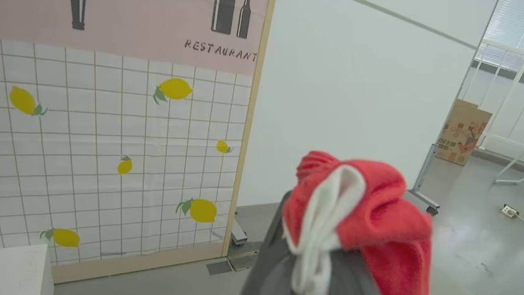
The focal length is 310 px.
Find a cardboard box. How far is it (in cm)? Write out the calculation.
Pixel: (468, 118)
Endpoints: (447, 160), (475, 104)
Size in pixels = √((475 - 447)² + (160 - 104)²) = 63 px
Real size ≈ 55.4 cm
Distance = focal length · real size / size in pixels = 310 · 55.4 / 63 = 272.6 cm
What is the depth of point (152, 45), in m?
0.64
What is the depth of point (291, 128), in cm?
117.9
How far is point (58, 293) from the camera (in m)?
0.79
